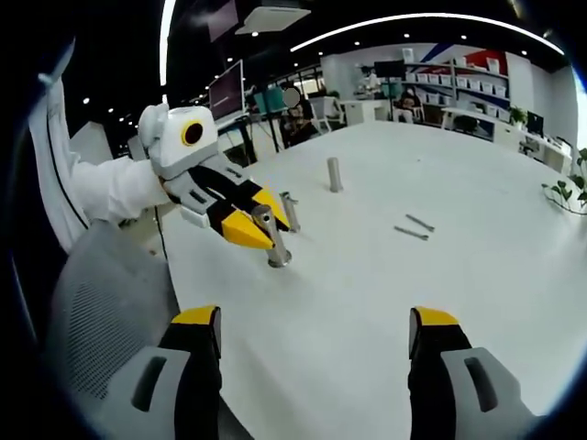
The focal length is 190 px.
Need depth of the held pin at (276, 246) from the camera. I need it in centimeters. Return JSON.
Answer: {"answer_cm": 17.9}
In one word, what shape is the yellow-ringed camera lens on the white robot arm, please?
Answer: Round
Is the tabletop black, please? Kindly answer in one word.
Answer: No
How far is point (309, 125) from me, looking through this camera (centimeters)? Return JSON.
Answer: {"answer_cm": 226.7}
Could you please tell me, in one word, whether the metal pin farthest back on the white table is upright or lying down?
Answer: Upright
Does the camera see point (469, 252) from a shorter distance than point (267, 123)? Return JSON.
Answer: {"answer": true}
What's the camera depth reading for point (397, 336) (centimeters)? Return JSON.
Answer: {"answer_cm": 13.9}
